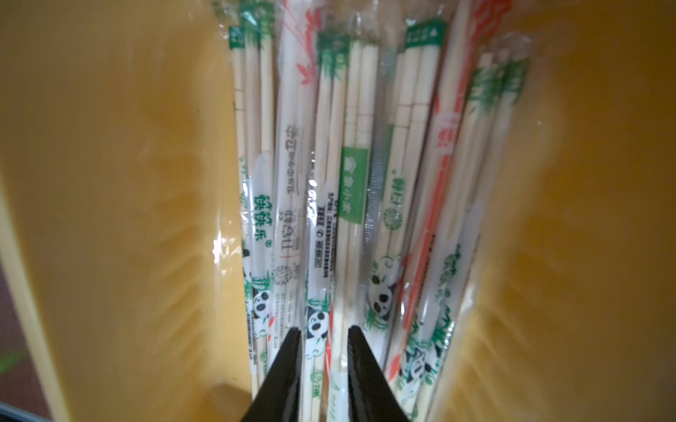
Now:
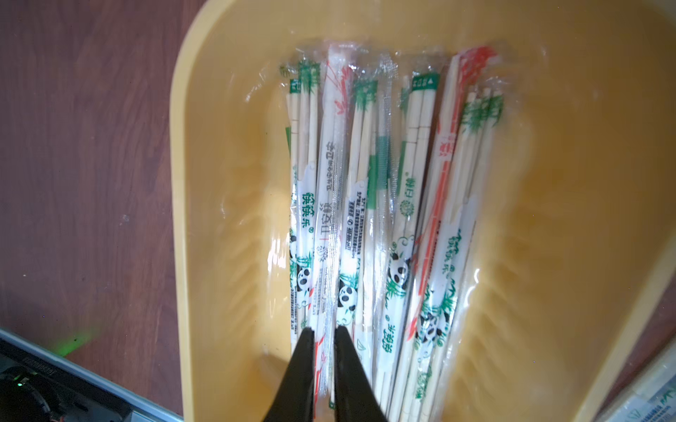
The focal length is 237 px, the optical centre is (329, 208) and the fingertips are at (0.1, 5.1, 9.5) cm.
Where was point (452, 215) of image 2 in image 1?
[450, 227]
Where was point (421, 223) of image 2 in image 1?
[410, 238]
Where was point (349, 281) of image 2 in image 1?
[320, 305]
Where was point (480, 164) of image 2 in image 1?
[489, 158]
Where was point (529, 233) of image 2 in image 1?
[543, 247]
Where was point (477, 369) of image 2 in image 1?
[469, 400]
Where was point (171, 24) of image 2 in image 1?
out of view
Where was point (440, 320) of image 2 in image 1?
[430, 355]
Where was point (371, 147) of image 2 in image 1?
[345, 133]
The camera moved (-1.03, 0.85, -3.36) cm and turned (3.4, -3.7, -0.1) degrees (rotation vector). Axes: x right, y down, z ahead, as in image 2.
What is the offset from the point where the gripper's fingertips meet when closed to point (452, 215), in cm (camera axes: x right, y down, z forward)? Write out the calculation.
Match in image 1: (450, 227)
Lens distortion: small
Without the rotation = (450, 227) rotated by (-3.4, 3.7, 0.1) degrees = (471, 242)
Parallax in y = 242 - 215 = 27 px
Pixels from centre = 242 - 208 = 34 px
Depth = (focal length * move down - pixels from centre * move ahead) / parallax = (237 * 0.85 - 34 * (-3.36)) / 27 = (201.45 - (-114.24)) / 27 = 315.69 / 27 = 11.7 cm
Right of the camera = (x - centre x) * depth / focal length = (452 - 329) * 11.7 / 237 = 6.1 cm
Down from the camera = (y - centre y) * depth / focal length = (215 - 208) * 11.7 / 237 = 0.3 cm
From the fingertips = (right, down, depth) - fingertips = (6.1, 0.3, 11.7) - (0.1, 5.1, 9.5) = (6.0, -4.8, 2.2) cm
Is that point where the fingertips would close? no
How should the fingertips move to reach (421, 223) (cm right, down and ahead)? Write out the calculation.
Match in image 1: (410, 238)
Lens distortion: small
Without the rotation = (410, 238) rotated by (-3.4, 3.7, 0.1) degrees = (428, 254)
Parallax in y = 254 - 223 = 31 px
Pixels from centre = 254 - 208 = 46 px
Depth = (focal length * move down - pixels from centre * move ahead) / parallax = (237 * 0.85 - 46 * (-3.36)) / 31 = (201.45 - (-154.56)) / 31 = 356.01 / 31 = 11.5 cm
Right of the camera = (x - centre x) * depth / focal length = (421 - 329) * 11.5 / 237 = 4.5 cm
Down from the camera = (y - centre y) * depth / focal length = (223 - 208) * 11.5 / 237 = 0.7 cm
From the fingertips = (right, down, depth) - fingertips = (4.5, 0.7, 11.5) - (0.1, 5.1, 9.5) = (4.4, -4.4, 2.0) cm
Is that point where the fingertips would close? no
